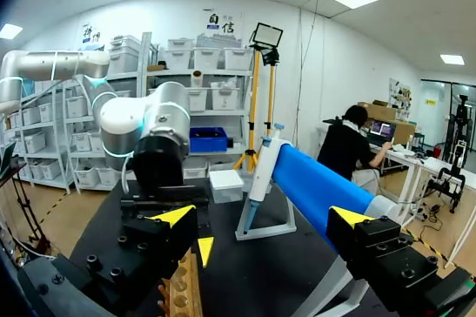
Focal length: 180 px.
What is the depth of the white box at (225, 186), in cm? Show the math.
Real size ≈ 10.6 cm
Opposite edges: (211, 188), (243, 184)
Size in pixels = √((243 - 211)² + (188 - 184)²) = 32 px
Depth = focal length · real size / size in pixels = 180 · 10.6 / 32 = 59.6 cm
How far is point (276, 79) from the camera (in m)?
2.456
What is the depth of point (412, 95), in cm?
368.3
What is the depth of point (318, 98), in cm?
275.9
